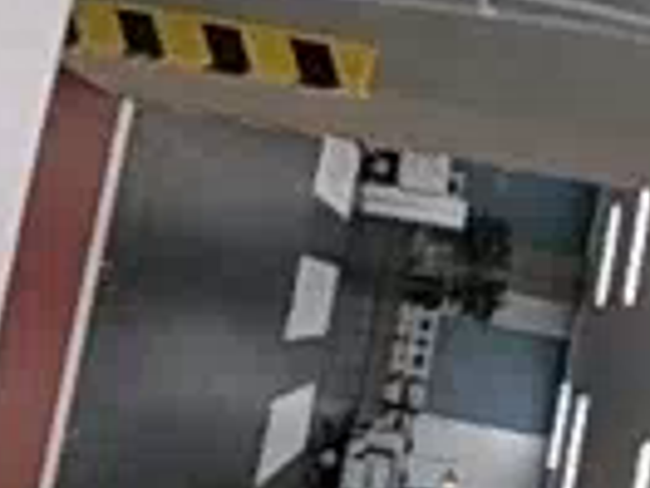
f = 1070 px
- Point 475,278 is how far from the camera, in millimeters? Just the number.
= 14274
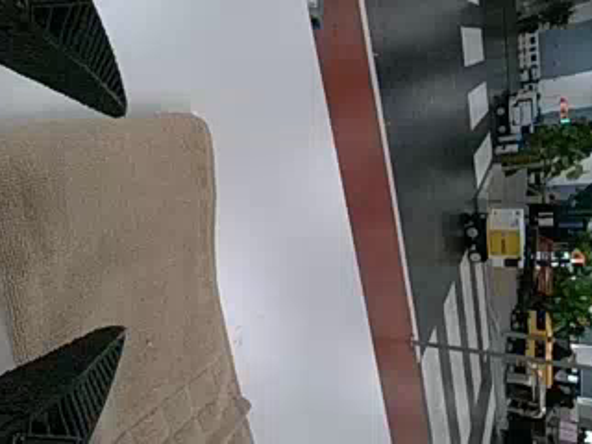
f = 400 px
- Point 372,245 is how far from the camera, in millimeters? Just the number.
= 3065
